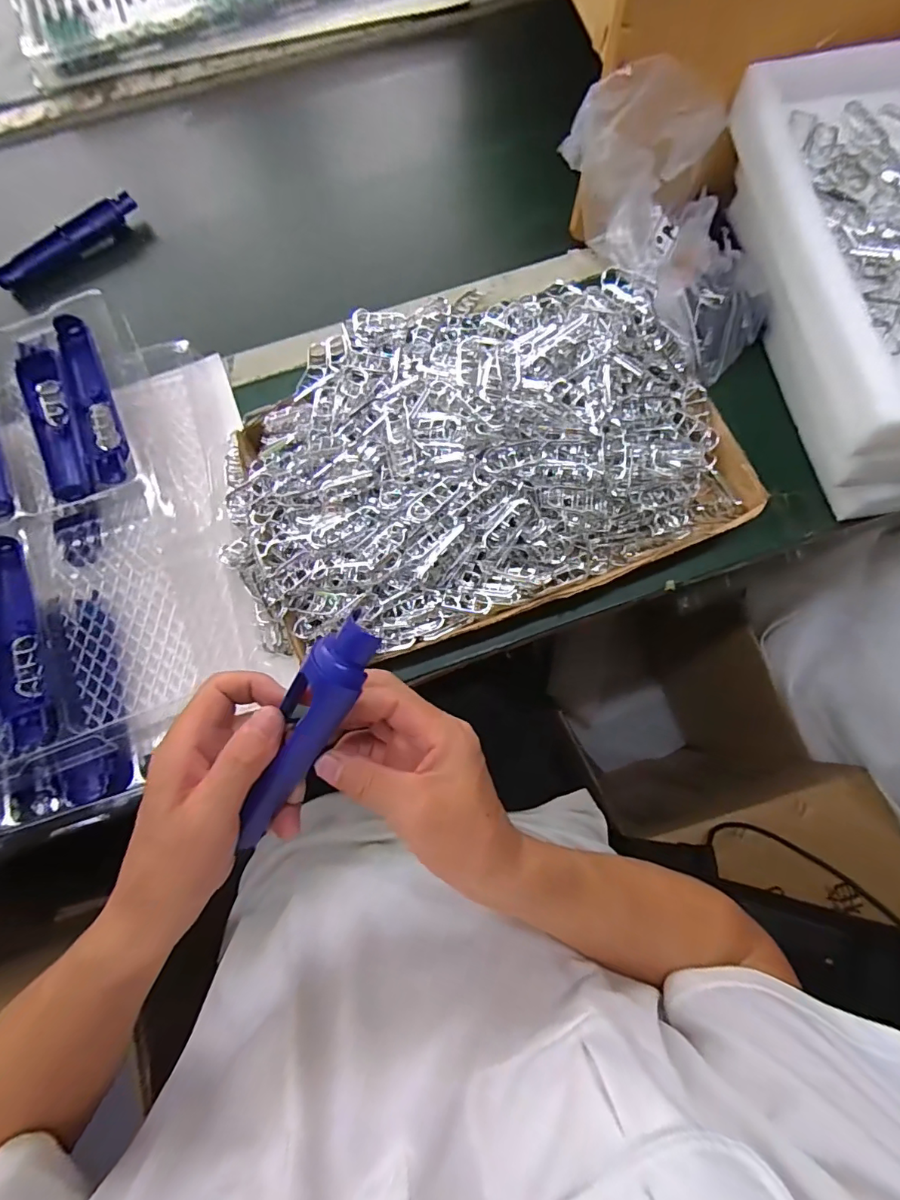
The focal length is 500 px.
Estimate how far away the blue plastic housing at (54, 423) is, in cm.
46.2
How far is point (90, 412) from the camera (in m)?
0.449
